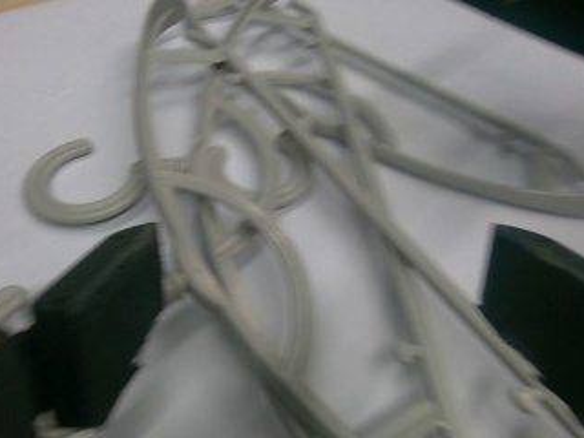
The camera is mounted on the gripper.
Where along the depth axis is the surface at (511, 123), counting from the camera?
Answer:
29.8 cm.
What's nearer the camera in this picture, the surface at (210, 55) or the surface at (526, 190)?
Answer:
The surface at (526, 190).
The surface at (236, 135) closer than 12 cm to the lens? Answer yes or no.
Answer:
No.
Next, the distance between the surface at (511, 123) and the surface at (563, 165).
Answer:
4.7 cm.
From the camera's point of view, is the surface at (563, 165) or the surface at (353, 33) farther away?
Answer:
The surface at (353, 33).
